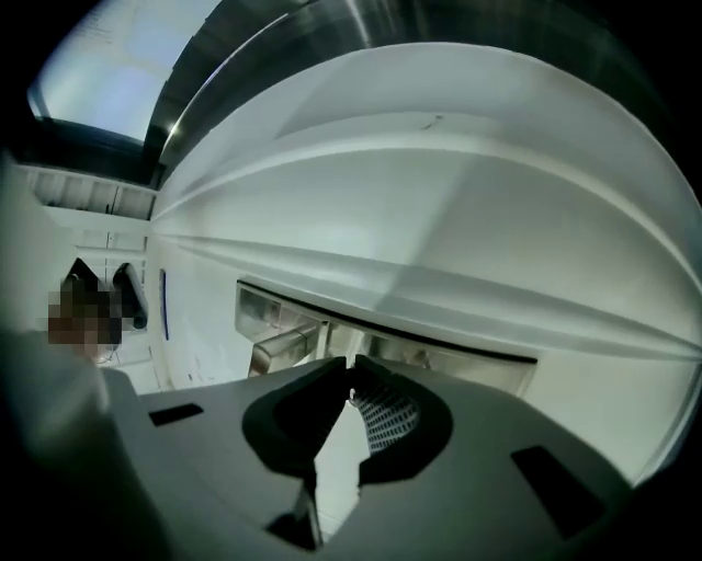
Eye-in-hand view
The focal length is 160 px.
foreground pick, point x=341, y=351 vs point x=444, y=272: point x=444, y=272
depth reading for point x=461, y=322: 80mm
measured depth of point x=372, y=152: 78mm
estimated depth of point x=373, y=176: 81mm
